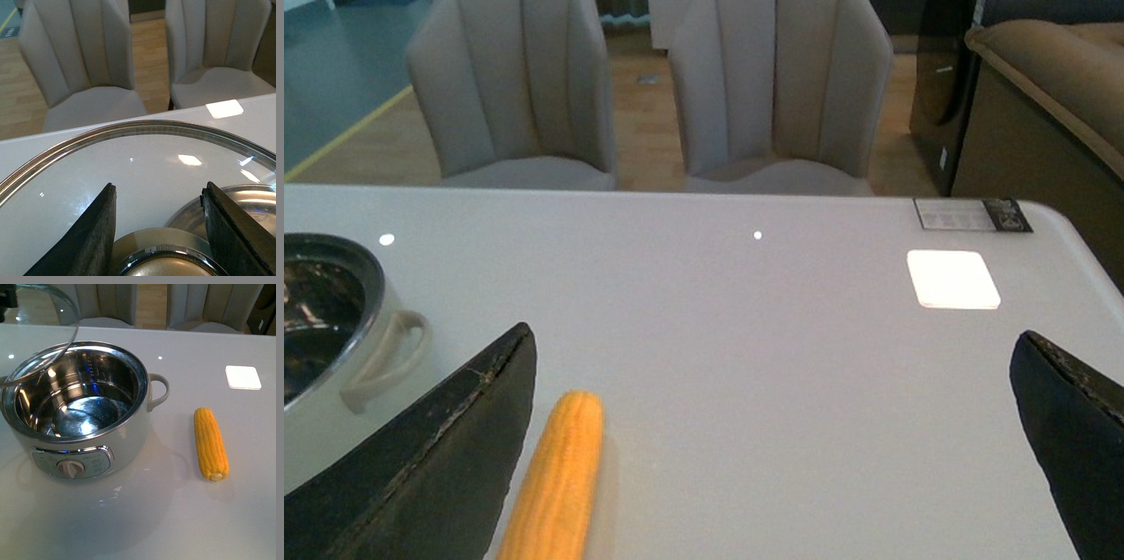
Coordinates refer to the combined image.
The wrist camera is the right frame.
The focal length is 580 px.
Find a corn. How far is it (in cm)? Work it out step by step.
Pixel: (555, 476)
Endpoints: (527, 472), (597, 486)
Size in pixels = sqrt((597 - 527)^2 + (486 - 472)^2) = 71 px
Physical size ≈ 4.9 cm
Depth = focal length * physical size / size in pixels = 580 * 4.9 / 71 = 40.0 cm
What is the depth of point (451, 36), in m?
1.223
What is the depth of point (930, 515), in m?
0.420
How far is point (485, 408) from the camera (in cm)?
8.1
